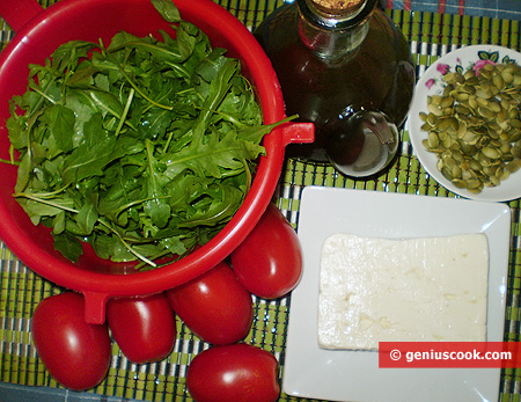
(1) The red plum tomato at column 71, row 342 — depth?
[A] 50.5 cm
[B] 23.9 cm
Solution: A
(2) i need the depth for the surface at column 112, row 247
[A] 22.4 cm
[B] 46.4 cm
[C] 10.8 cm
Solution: B
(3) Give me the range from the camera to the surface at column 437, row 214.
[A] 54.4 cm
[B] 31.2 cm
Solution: A
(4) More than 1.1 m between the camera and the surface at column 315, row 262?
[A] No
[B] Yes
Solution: A
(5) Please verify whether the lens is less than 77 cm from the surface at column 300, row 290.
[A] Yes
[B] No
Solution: A
